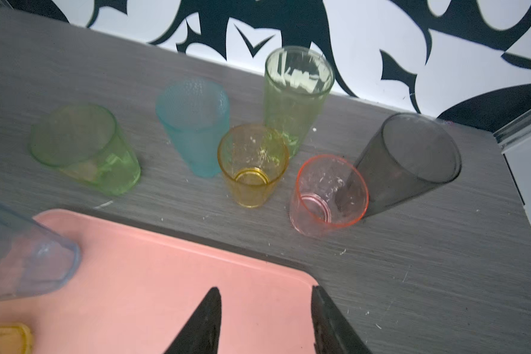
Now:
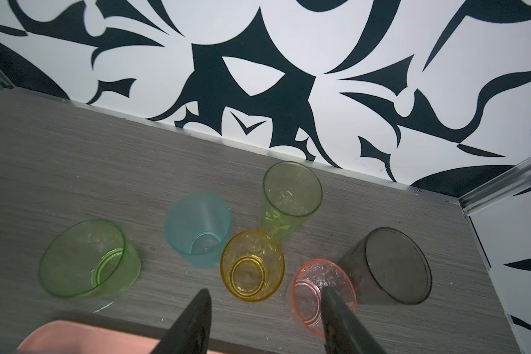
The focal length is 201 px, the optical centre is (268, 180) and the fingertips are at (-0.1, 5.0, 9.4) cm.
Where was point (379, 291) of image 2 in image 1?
[397, 168]
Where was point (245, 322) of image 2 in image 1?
[246, 228]
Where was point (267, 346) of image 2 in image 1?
[269, 251]
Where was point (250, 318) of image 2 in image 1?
[252, 225]
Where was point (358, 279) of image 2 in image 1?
[372, 171]
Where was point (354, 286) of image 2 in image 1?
[367, 185]
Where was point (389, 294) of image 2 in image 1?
[408, 172]
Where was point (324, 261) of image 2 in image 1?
[333, 157]
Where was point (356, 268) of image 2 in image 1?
[370, 159]
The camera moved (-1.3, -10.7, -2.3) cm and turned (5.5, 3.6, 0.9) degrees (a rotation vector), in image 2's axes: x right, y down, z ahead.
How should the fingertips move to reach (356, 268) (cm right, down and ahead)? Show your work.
In image 1: (370, 159)
Lens distortion: small, but non-square pixels can throw off triangulation
Depth ≈ 25.8 cm
Right of the camera ≈ 11.3 cm
Down from the camera ≈ 10.5 cm
From the fingertips = (right, down, depth) - fingertips = (11.3, 10.5, 25.8) - (-0.1, 5.0, 9.4) = (11.4, 5.5, 16.4) cm
Is that point where the fingertips would close? no
